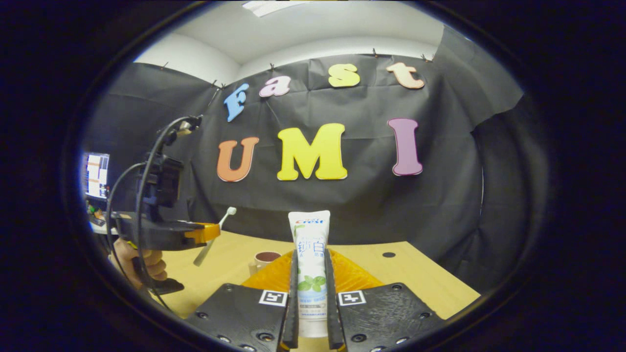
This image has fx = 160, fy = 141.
Prompt: Find the depth of the white toothpaste tube at pixel (310, 264). Answer in centimetres.
Response: 10.0 cm

Prompt: Find the depth of the cup at pixel (264, 259). Answer in centimetres.
Response: 39.7 cm

Prompt: Find the depth of the point at (439, 158). Answer in centimetres.
Response: 54.5 cm

Prompt: Find the depth of the point at (235, 227). Answer in centimetres.
Response: 83.2 cm

Prompt: Find the depth of the point at (304, 113). Answer in centimetres.
Response: 84.9 cm

Prompt: Find the depth of the point at (343, 131). Answer in centimetres.
Response: 75.7 cm

